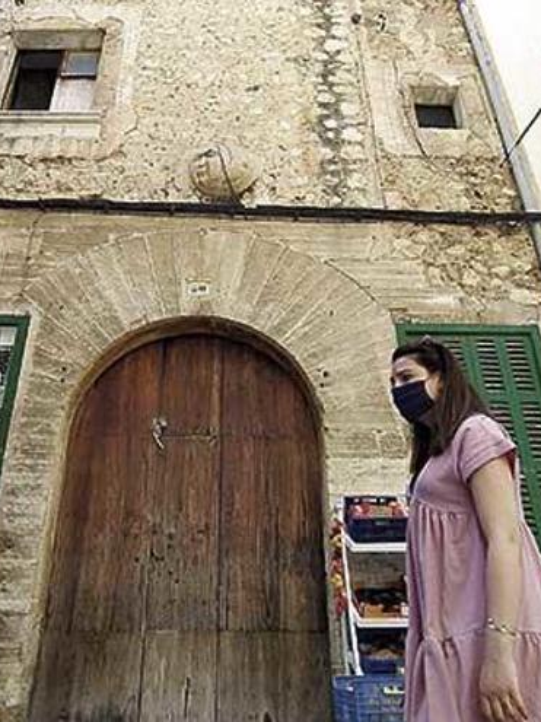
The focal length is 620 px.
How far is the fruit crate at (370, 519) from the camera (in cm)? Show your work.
Opposite edges: (342, 519), (407, 519)
Actual size ~ 39.0 cm
Size in pixels = 407 - 342 = 65 px
Depth = focal length * actual size / size in pixels = 620 * 39.0 / 65 = 372.0 cm
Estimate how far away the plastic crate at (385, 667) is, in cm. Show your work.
Opposite edges: (361, 664), (404, 664)
Actual size ~ 23.6 cm
Size in pixels = 404 - 361 = 43 px
Depth = focal length * actual size / size in pixels = 620 * 23.6 / 43 = 340.3 cm
